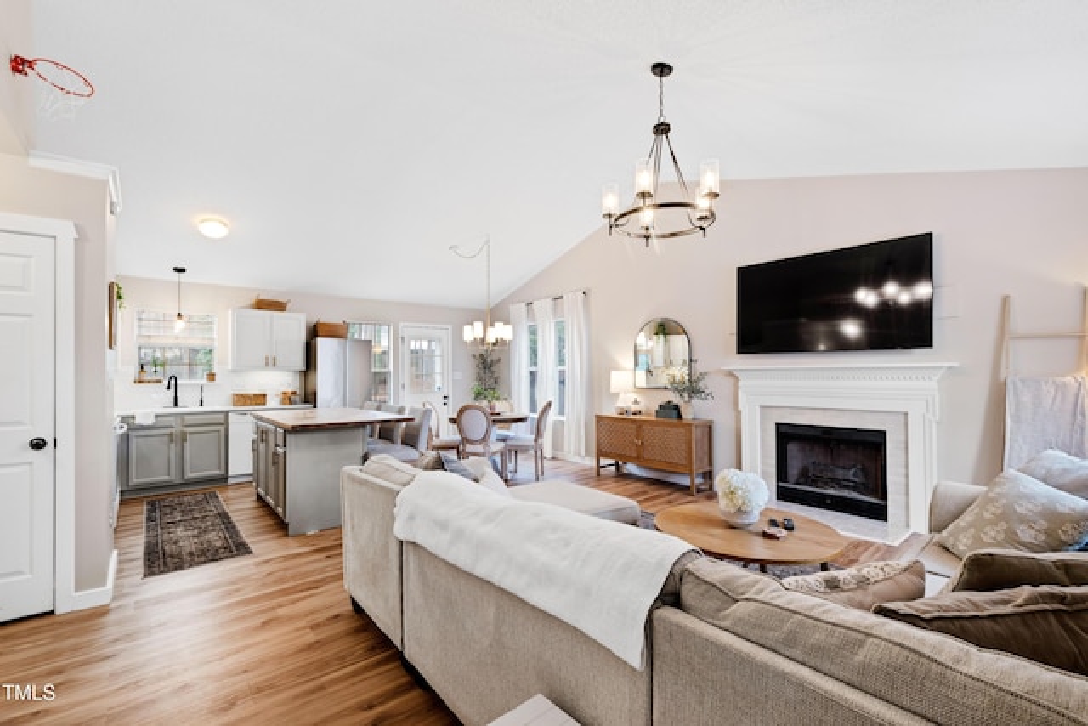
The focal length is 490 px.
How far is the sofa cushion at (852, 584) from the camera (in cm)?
111.5
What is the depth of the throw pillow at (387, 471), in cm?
232.8
